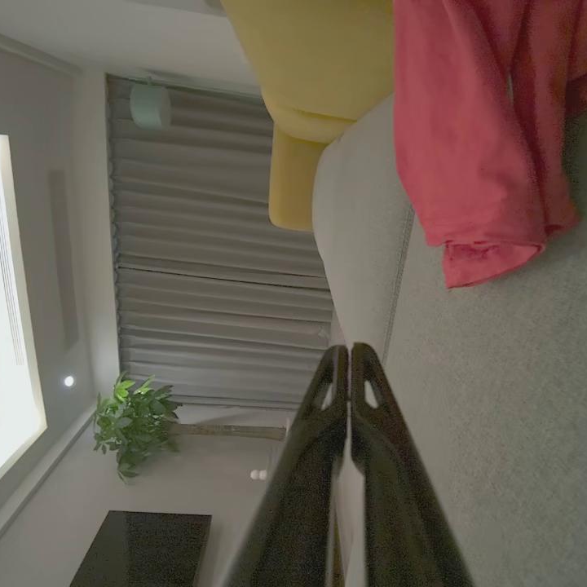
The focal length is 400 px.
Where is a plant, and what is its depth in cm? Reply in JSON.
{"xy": [135, 414], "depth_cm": 318.5}
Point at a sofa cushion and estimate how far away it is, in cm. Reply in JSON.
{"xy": [367, 221], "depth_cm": 69.1}
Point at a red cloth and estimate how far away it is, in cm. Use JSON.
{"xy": [476, 137], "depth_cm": 16.6}
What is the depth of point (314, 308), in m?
3.89
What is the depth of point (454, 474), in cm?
24.3
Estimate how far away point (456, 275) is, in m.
0.21
